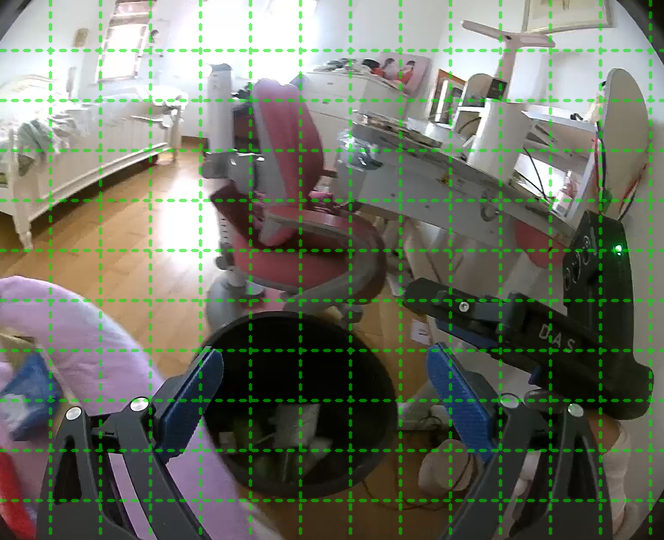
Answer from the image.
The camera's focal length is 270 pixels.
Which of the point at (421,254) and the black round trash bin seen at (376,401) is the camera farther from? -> point at (421,254)
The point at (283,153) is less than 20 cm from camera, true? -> no
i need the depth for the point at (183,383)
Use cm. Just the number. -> 8
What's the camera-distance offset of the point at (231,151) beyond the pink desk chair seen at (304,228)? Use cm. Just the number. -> 15
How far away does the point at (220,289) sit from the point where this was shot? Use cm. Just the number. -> 85
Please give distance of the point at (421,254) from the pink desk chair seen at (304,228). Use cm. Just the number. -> 75
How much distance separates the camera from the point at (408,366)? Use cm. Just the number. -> 96
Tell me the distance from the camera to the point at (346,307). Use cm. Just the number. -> 99
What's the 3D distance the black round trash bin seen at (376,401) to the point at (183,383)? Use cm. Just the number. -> 35
